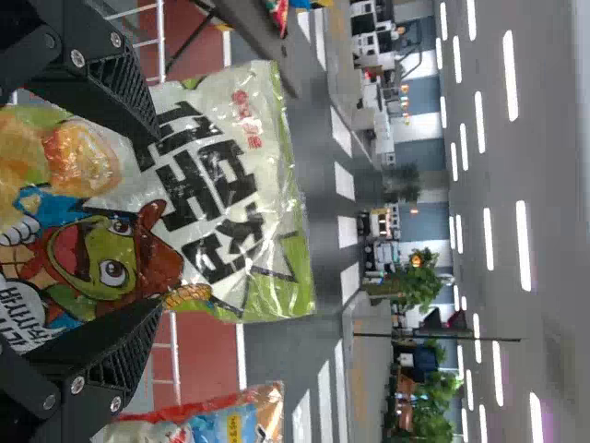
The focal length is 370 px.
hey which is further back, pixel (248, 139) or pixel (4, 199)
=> pixel (248, 139)
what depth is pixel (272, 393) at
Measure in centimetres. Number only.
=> 23.2
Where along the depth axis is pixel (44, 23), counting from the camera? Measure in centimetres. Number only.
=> 9.3
